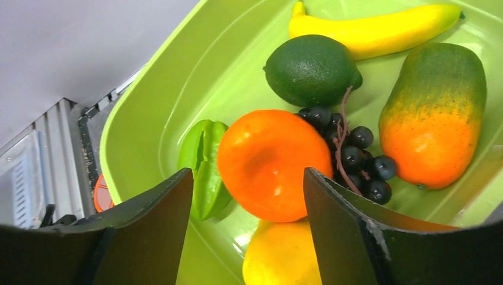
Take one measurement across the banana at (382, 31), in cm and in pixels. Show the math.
True size: about 13.7 cm
Opposite edges: (289, 30), (442, 32)
Apparent size = sqrt((442 - 289)^2 + (32 - 30)^2) = 153 px
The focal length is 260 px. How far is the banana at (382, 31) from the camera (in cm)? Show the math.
Depth = focal length * true size / apparent size = 260 * 13.7 / 153 = 23.3 cm
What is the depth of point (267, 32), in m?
0.310
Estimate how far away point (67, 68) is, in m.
0.401
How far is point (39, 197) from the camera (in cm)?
38.7
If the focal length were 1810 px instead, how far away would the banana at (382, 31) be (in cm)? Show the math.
Depth = focal length * true size / apparent size = 1810 * 13.7 / 153 = 162.1 cm
